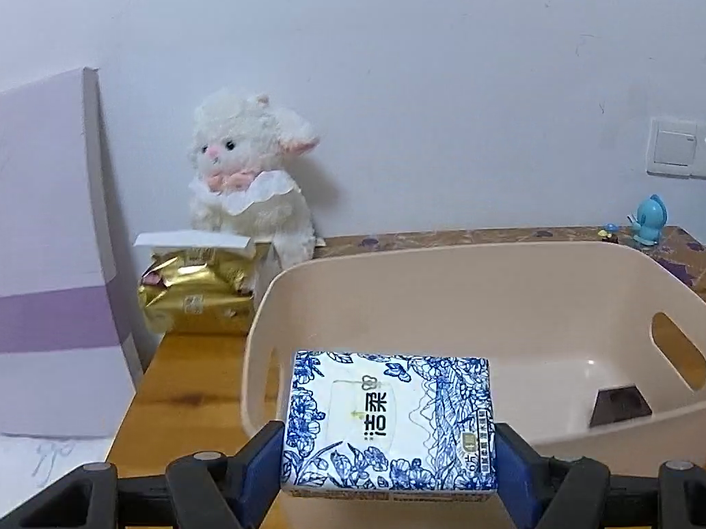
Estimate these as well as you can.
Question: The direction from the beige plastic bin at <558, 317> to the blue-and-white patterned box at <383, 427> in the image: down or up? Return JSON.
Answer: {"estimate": "down"}

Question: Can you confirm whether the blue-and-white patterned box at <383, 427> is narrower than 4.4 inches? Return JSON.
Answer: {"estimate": true}

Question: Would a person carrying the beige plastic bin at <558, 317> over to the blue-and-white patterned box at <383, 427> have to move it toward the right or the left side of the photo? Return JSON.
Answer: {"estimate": "left"}

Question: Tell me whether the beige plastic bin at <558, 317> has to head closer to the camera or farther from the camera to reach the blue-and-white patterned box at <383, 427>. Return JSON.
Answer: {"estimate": "closer"}

